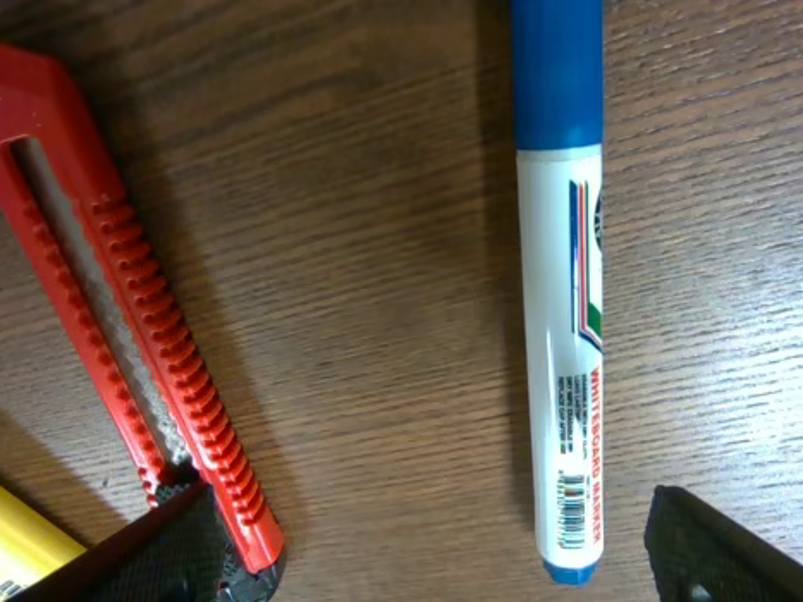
To center the blue-and-white pen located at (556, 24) on the gripper's axis, what sideways and vertical motion is required? [cm]
1.9 to the right; 7.5 up

How far in the gripper's pointing direction does the blue-and-white pen lie beyond the fingertips? [cm] Number only.
2.7

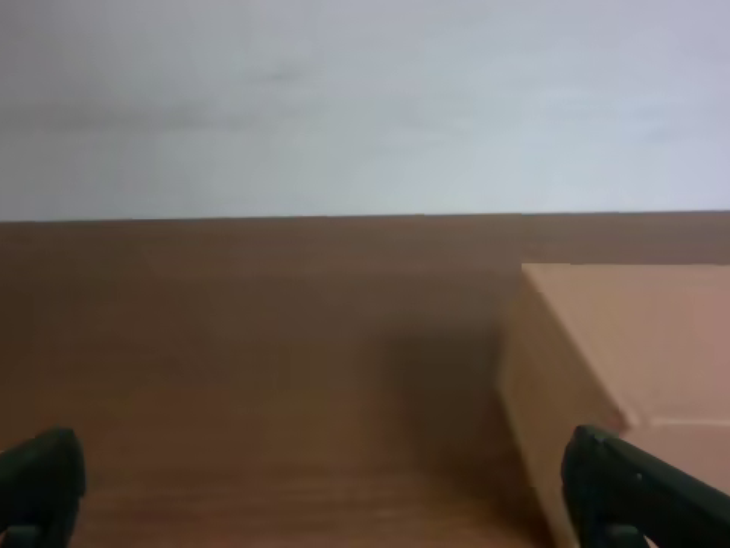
How far in the gripper's pointing direction does the tan cardboard box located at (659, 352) lie beyond the fingertips? [cm] Number only.
11.4

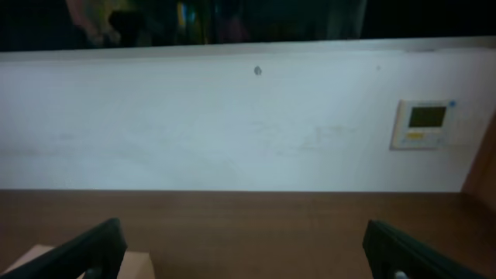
How far in the gripper's pointing direction does the tan cardboard box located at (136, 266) lie beyond the fingertips? [cm] Number only.
18.1

